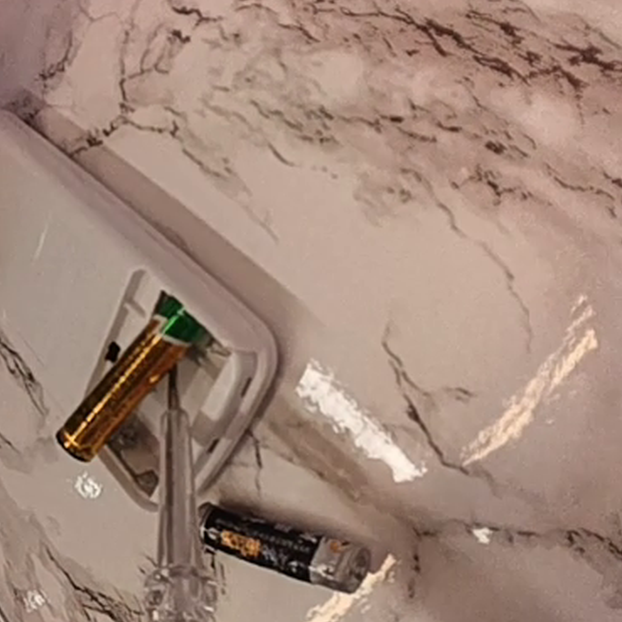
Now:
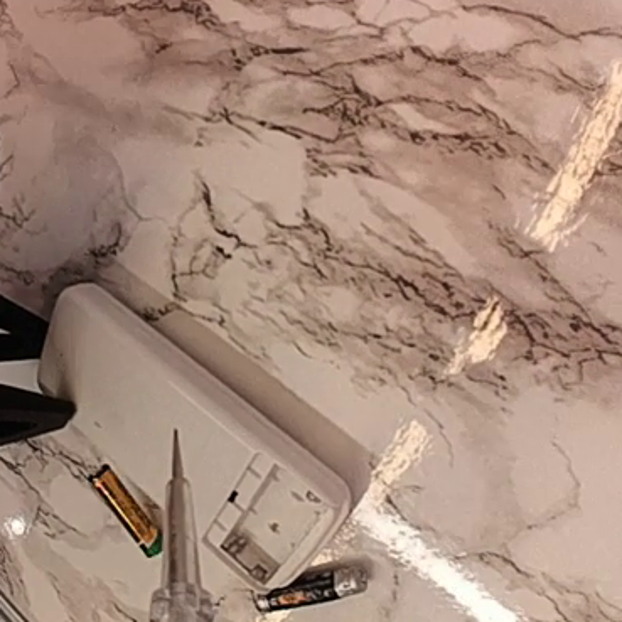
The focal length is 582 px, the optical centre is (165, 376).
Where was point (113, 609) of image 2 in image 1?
[46, 555]
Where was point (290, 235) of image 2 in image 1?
out of view
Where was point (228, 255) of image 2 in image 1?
[186, 38]
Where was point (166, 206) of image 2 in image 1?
out of view
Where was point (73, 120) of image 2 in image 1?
out of view
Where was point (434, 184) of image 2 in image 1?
out of view
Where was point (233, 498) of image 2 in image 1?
moved
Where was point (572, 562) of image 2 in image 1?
out of view
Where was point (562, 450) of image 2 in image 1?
out of view
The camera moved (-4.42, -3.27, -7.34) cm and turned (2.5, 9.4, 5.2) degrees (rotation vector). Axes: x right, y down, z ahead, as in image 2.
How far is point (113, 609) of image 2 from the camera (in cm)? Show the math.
In image 1: (46, 555)
Lens distortion: too large to triangulate
Estimated depth ~ 26.3 cm
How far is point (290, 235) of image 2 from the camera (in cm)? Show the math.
In image 1: out of view, so can't triangulate
Estimated depth ~ 18.4 cm
